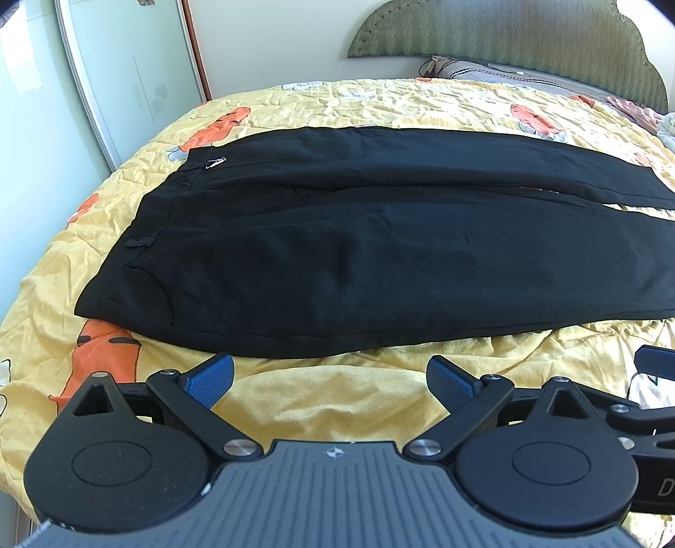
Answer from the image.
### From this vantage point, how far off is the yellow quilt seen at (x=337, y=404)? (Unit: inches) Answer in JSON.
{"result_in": 6.1}

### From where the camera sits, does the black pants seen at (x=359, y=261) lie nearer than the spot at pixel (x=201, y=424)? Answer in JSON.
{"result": false}

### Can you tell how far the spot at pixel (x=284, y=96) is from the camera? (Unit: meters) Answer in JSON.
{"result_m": 0.596}

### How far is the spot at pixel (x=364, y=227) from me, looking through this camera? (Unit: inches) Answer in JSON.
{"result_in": 9.6}

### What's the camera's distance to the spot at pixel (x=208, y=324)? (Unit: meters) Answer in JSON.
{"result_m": 0.195}

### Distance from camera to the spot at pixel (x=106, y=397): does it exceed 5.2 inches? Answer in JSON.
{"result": false}

